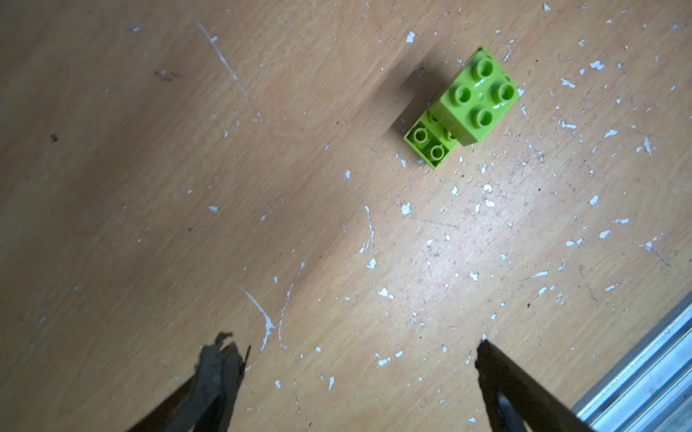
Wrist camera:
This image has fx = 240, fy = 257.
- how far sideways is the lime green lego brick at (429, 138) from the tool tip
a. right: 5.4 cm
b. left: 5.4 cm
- a
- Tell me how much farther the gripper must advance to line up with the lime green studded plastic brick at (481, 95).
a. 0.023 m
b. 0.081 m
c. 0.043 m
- b
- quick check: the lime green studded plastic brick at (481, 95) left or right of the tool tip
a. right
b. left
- a
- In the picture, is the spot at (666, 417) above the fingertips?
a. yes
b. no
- b
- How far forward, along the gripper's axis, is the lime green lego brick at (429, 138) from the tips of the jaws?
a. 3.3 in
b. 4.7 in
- b
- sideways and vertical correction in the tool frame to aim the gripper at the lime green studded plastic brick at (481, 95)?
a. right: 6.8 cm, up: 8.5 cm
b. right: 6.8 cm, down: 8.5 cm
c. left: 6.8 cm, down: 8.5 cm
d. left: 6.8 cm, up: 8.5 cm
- a
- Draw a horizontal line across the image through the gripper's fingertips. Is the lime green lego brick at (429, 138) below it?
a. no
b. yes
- a
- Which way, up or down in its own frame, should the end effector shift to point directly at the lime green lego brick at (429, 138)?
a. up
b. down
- a
